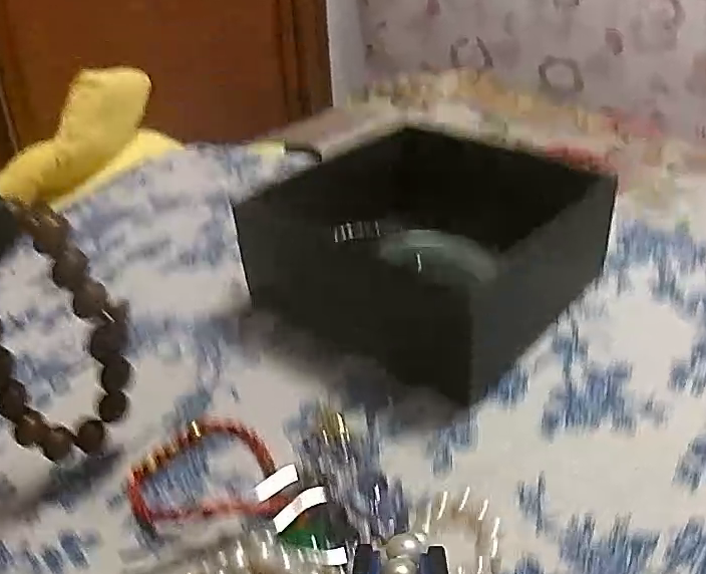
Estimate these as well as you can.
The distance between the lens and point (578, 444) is 210 mm.
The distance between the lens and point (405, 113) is 1313 mm.
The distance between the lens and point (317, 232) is 241 mm.
